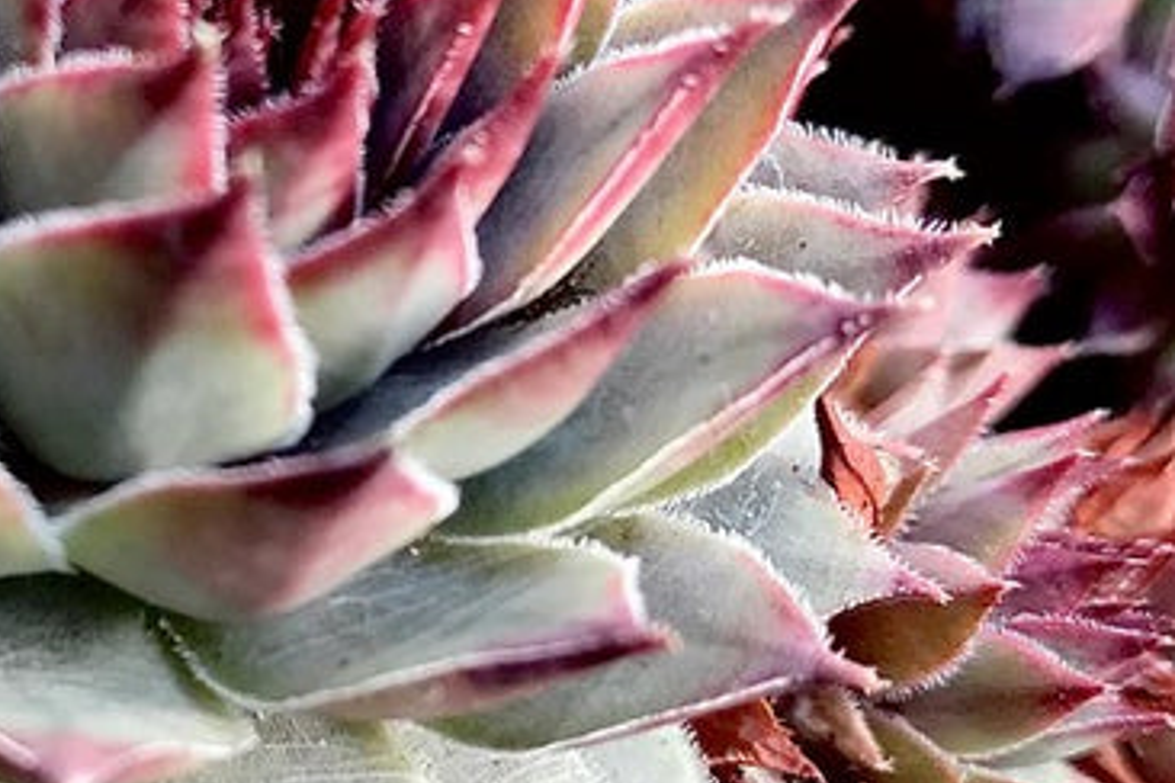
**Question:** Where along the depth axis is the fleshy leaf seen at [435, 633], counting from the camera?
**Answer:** Approximately 25.9 cm.

